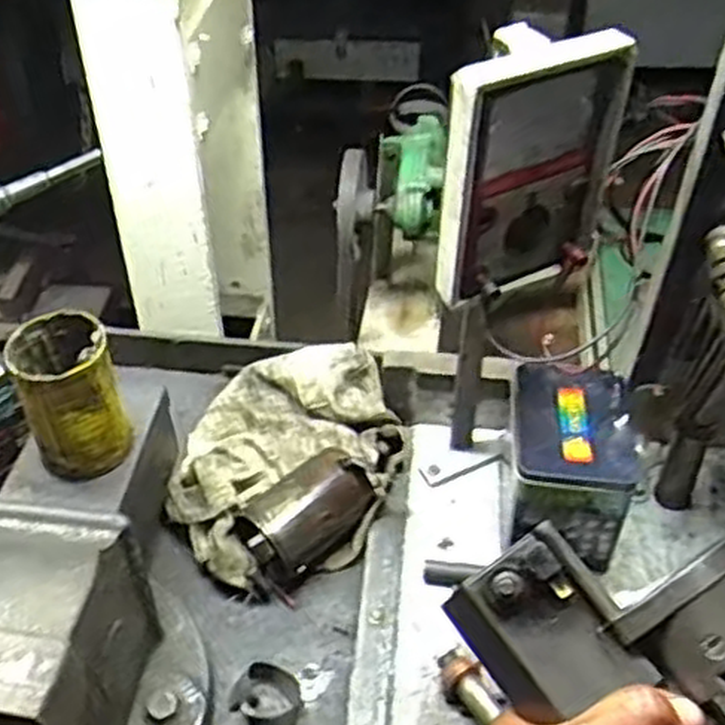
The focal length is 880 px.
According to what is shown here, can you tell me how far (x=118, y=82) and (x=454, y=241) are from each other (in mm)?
467

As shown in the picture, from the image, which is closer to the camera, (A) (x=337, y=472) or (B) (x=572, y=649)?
(B) (x=572, y=649)

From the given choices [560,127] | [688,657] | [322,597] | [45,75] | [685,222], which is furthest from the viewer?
[45,75]

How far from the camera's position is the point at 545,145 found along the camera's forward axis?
0.620 meters

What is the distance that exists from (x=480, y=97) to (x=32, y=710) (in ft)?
1.400

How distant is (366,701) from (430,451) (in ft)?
0.846

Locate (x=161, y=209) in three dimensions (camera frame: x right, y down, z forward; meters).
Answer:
(-0.233, -0.177, 1.002)

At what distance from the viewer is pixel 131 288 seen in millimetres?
1082

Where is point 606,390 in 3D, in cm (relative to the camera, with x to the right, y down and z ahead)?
(20.8, 2.5, 77.1)

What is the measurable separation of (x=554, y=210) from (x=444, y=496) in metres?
0.316

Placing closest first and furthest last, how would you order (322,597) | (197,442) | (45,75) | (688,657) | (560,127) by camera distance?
(688,657) → (560,127) → (322,597) → (197,442) → (45,75)

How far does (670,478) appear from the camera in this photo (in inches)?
32.36

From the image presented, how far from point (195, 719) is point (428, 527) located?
27.1 cm

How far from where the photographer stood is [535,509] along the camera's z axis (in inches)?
29.12

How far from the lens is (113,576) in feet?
1.976

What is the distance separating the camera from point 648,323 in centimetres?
78.6

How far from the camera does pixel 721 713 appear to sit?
1.341 feet

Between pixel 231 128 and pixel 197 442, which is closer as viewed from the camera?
pixel 197 442

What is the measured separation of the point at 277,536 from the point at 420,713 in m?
0.184

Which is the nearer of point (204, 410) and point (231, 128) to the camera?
point (204, 410)

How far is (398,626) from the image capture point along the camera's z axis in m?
0.743

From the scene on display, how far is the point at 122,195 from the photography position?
0.999 metres

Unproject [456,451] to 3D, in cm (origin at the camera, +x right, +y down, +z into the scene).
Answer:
(9.1, 8.8, 87.3)
